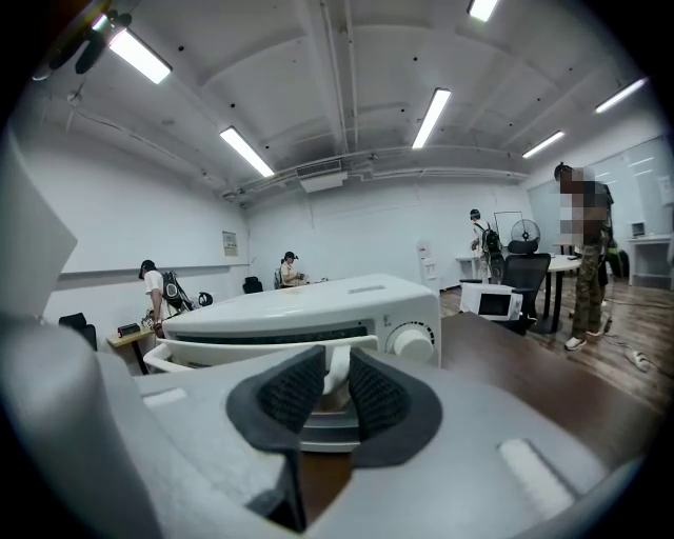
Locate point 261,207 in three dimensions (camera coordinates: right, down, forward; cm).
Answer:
(-206.2, -164.9, 386.0)

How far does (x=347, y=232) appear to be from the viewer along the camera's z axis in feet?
11.963

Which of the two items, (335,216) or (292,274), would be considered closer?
(292,274)

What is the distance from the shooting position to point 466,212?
10.755 feet

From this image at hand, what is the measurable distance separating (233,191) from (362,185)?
2956mm

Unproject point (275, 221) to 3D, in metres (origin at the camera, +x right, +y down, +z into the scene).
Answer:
(-1.633, -1.234, 3.846)

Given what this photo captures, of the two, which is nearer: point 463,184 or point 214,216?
point 214,216

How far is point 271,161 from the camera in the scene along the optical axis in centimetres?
287.2

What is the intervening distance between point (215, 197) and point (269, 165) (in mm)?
1578

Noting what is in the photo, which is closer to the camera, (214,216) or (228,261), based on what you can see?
(214,216)

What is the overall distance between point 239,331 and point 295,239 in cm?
385.4

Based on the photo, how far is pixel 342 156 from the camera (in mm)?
2622

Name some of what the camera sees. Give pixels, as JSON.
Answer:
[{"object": "pale bar handle", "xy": [156, 360]}, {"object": "white boxy metal toaster oven", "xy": [315, 301]}]

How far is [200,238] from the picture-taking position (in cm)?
240.4

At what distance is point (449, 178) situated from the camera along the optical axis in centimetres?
328.3

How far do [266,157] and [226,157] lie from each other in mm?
801

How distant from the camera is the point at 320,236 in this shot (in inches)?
146.86

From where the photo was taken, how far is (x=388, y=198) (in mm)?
3497
